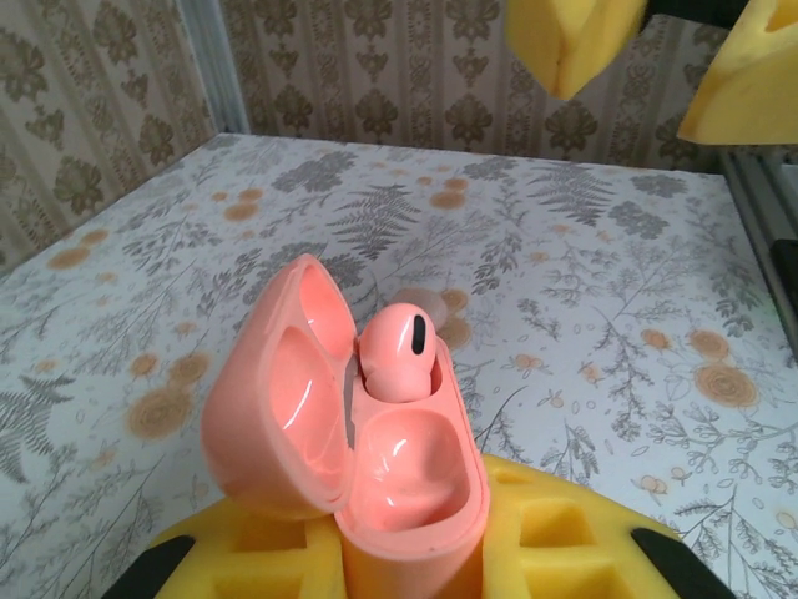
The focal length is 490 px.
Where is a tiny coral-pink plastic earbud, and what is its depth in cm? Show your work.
Pixel: (397, 340)
Opposite edges: (359, 353), (434, 353)
Apparent size = 434 - 359 = 75 px
Actual size: about 1.4 cm
Distance from the camera = focal length * actual size / apparent size = 490 * 1.4 / 75 = 9.1 cm
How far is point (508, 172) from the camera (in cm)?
60.4
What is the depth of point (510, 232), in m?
0.50
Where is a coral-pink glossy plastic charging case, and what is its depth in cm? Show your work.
Pixel: (328, 443)
Opposite edges: (228, 360), (484, 526)
Apparent size = sqrt((484 - 228)^2 + (526 - 360)^2) = 305 px
Actual size: about 3.9 cm
Distance from the camera = focal length * actual size / apparent size = 490 * 3.9 / 305 = 6.3 cm
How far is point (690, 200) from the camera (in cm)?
53.4
